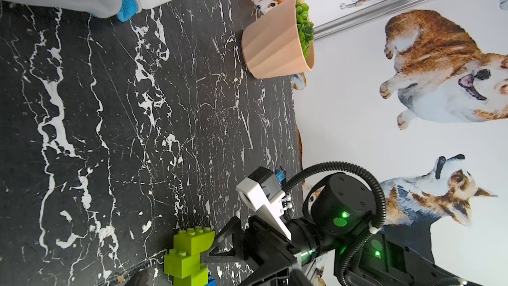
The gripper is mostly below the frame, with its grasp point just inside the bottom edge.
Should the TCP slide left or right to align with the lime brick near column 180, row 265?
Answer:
left
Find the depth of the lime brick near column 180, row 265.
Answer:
258 mm
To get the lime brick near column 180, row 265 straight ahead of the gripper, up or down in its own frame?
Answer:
down
